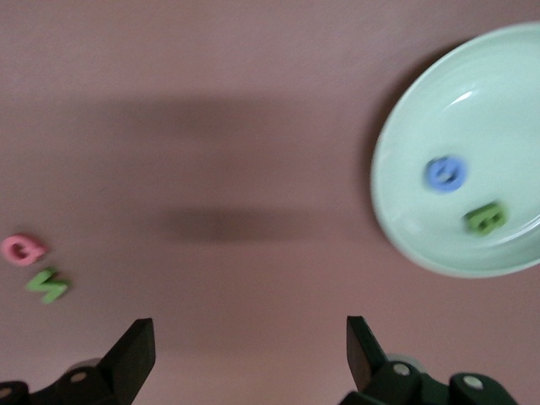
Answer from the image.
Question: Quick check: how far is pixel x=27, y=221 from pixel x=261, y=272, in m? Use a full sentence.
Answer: A straight line from pixel x=27, y=221 to pixel x=261, y=272 would be 0.231 metres long.

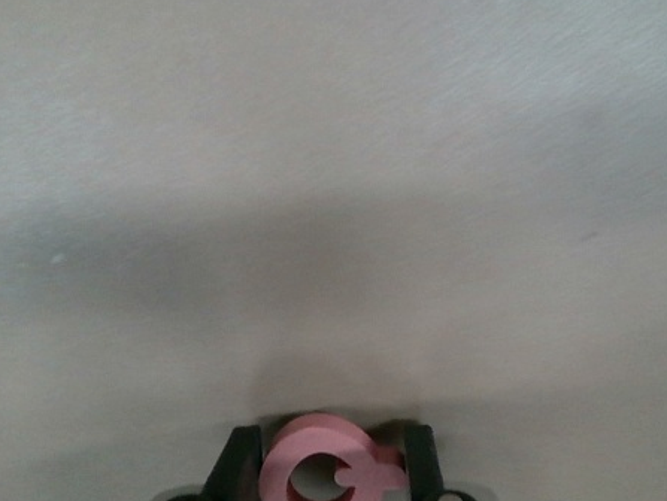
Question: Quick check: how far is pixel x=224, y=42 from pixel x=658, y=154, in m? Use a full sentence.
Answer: A straight line from pixel x=224, y=42 to pixel x=658, y=154 would be 0.115 metres long.

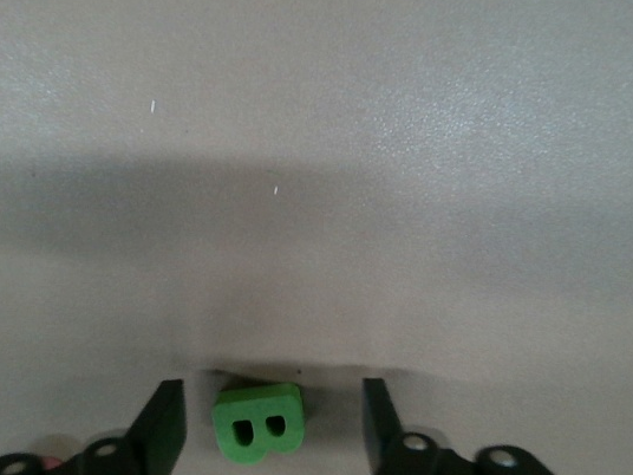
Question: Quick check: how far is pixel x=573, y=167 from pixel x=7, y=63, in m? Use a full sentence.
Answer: A straight line from pixel x=573, y=167 to pixel x=7, y=63 would be 0.191 metres long.

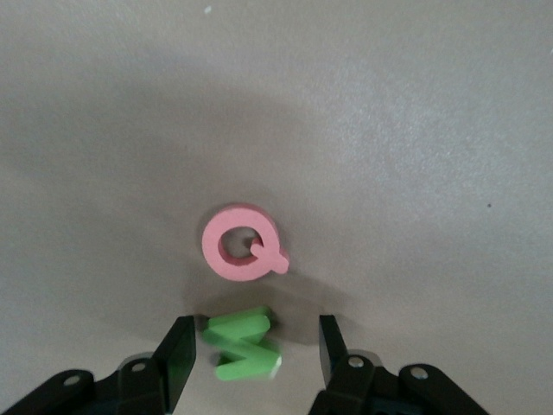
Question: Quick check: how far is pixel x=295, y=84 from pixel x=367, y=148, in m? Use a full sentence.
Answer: A straight line from pixel x=295, y=84 to pixel x=367, y=148 would be 0.039 metres long.

